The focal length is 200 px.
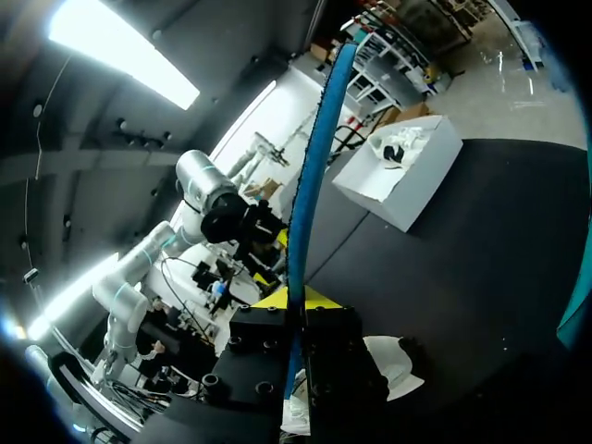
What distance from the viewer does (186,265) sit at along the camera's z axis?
14.837 feet

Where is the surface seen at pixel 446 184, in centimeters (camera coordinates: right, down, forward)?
(33.0, -7.4, 33.9)

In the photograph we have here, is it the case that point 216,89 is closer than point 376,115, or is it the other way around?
point 216,89

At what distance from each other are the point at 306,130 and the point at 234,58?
8.013 ft

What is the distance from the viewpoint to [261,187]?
4.359 meters

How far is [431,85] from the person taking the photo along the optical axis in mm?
2031

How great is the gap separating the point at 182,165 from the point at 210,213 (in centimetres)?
21.6

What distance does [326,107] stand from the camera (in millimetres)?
66

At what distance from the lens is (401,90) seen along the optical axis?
94.12 inches

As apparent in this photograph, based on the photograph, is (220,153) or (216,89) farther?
(220,153)

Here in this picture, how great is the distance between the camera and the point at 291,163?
14.021ft

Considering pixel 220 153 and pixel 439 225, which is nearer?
pixel 439 225

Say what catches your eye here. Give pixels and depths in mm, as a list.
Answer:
- insole (314, 166): 72 mm
- shoe (384, 355): 155 mm

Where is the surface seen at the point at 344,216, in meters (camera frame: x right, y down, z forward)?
(0.167, -0.004, 0.687)

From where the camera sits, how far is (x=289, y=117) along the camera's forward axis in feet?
14.257

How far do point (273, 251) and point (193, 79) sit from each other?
3.461 m

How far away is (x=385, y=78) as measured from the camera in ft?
7.588

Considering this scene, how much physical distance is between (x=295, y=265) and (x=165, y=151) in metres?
3.952
